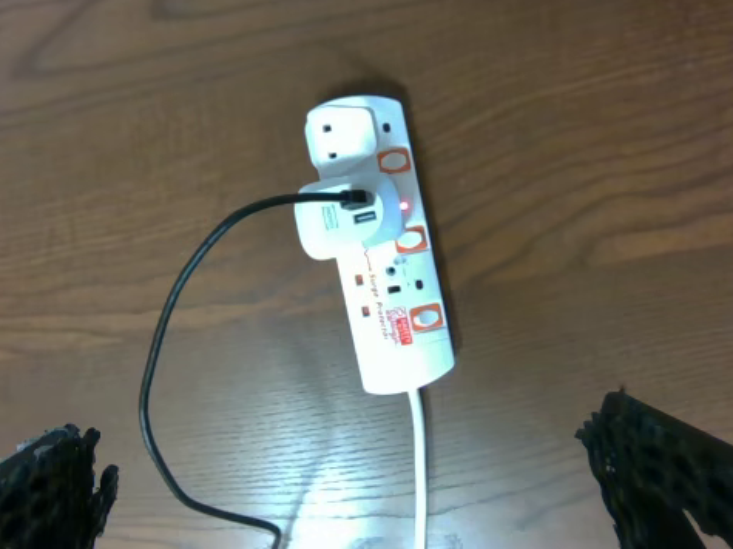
Work out how far the gripper fingertips are from the white adapter at <374, 233>. Give it in centimetres. Round it.

roughly 24 cm

